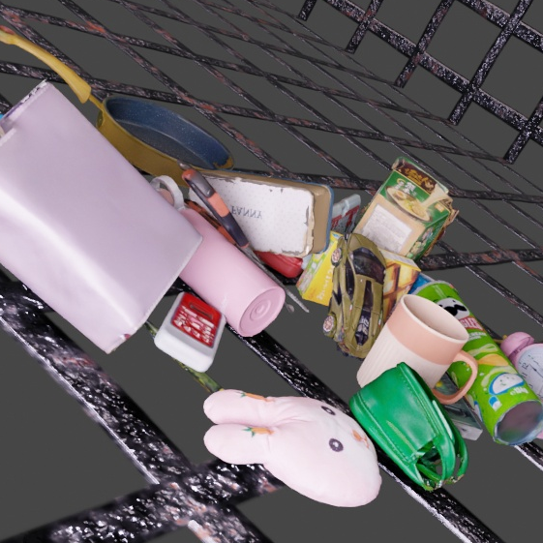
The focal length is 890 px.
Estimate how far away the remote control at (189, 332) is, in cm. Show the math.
Edge pixels: (209, 304), (177, 360)
Real size parallel to the image plane: about 6.1 cm
Size in the image = sqrt((209 - 177)^2 + (360 - 304)^2) = 64 px
Distance = focal length * real size / size in the image = 890 * 6.1 / 64 = 84.8 cm
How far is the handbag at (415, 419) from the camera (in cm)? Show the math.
Edge pixels: (374, 379), (455, 482)
Real size parallel to the image plane: about 12.4 cm
Size in the image = sqrt((455 - 374)^2 + (482 - 379)^2) = 131 px
Distance = focal length * real size / size in the image = 890 * 12.4 / 131 = 84.2 cm
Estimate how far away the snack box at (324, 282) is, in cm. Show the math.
Edge pixels: (306, 257), (398, 297)
Real size parallel to the image plane: about 12.7 cm
Size in the image = sqrt((398 - 306)^2 + (297 - 257)^2) = 100 px
Distance = focal length * real size / size in the image = 890 * 12.7 / 100 = 113.0 cm
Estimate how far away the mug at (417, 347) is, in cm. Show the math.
Edge pixels: (416, 294), (362, 387)
Real size parallel to the image plane: about 11.7 cm
Size in the image = sqrt((416 - 362)^2 + (387 - 294)^2) = 108 px
Distance = focal length * real size / size in the image = 890 * 11.7 / 108 = 96.4 cm
